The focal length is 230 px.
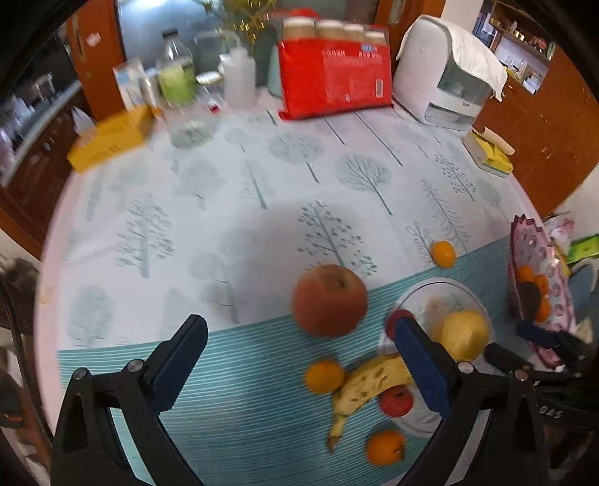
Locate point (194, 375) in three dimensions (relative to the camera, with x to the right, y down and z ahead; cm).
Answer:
(-10.0, 11.9, 18.5)

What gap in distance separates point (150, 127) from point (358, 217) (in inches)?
16.95

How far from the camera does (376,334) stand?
22.2 cm

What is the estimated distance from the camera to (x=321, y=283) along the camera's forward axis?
0.601 ft

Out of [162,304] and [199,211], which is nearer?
[162,304]

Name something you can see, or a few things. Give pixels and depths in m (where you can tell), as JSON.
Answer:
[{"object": "spotted banana", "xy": [369, 381], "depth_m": 0.173}, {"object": "small orange", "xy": [324, 376], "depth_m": 0.173}, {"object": "yellow box", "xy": [109, 142]}, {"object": "little red fruit", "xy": [396, 400], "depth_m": 0.166}, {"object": "table", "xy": [225, 194], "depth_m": 0.282}, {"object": "big red apple", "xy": [330, 300], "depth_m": 0.176}]

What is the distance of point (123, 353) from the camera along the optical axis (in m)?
0.179

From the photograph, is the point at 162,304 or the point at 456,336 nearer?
the point at 456,336

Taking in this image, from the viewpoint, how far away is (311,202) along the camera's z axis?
288 mm

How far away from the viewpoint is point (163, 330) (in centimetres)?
20.0

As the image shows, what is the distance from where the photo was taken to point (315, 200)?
0.290 metres

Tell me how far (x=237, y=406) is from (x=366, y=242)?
23.1 cm

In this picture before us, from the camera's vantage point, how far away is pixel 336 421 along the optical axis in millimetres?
169

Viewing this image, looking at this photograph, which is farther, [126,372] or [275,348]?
[275,348]

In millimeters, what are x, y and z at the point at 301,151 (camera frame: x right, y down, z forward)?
(5, -157, 332)

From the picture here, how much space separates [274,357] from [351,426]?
10.8 centimetres

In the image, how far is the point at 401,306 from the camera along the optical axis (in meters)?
0.238

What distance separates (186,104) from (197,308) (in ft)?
1.074
